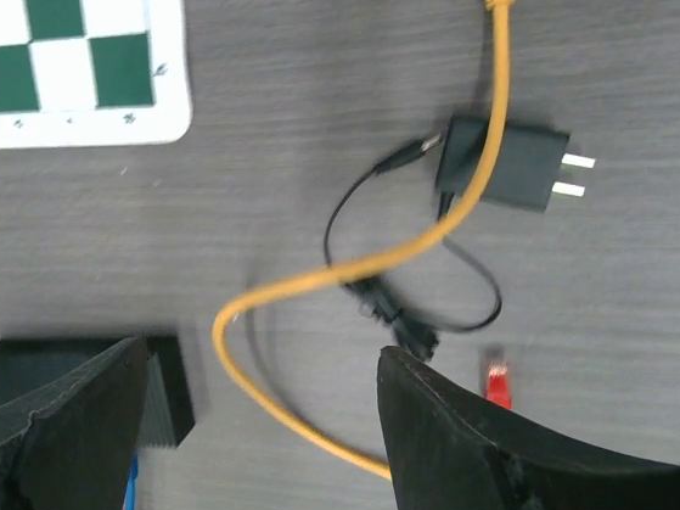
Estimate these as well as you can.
Is the black plug seen at (523,181) inside 7 centimetres of the manipulator's finger tips? (Y/N) N.
